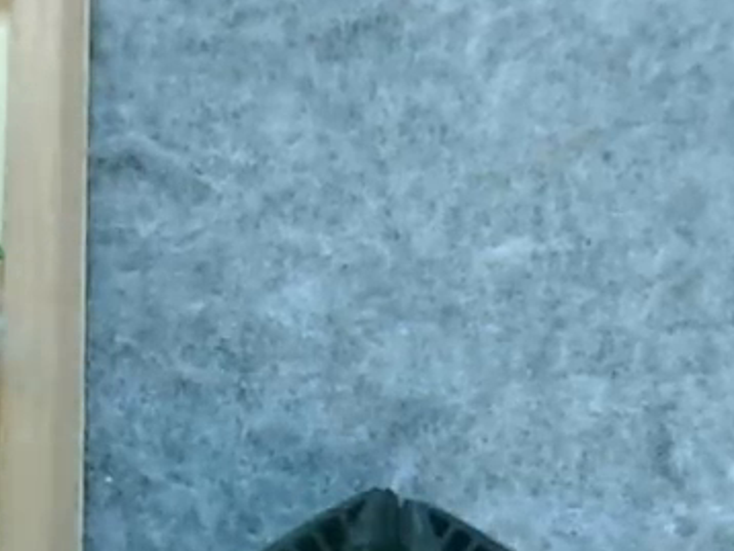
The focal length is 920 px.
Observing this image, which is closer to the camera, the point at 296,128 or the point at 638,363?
the point at 638,363

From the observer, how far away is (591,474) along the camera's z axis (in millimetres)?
134

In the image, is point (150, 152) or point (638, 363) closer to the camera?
point (638, 363)

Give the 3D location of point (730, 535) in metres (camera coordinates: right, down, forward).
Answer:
(0.053, 0.038, 0.128)

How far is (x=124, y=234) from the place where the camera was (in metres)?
0.159

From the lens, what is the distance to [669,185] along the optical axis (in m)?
0.143

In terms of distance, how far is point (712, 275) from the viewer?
0.138m

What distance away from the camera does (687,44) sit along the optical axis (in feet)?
0.486

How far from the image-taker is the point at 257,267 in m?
0.153

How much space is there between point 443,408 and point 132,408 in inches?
1.97

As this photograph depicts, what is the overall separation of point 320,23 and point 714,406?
3.56 inches

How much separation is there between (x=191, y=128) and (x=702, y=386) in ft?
0.307

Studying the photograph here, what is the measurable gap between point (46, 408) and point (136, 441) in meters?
0.014

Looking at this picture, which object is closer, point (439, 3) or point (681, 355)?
point (681, 355)

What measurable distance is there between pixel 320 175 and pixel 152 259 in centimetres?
3.1

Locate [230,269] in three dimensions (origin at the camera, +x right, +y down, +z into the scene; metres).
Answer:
(-0.022, -0.001, 0.154)

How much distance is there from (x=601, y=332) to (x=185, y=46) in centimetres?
8.6

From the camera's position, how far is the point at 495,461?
137 mm

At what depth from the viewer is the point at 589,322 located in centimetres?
14.0

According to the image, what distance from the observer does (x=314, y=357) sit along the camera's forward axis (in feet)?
0.483

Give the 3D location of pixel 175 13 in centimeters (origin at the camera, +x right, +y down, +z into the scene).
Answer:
(-3.3, -4.5, 16.8)
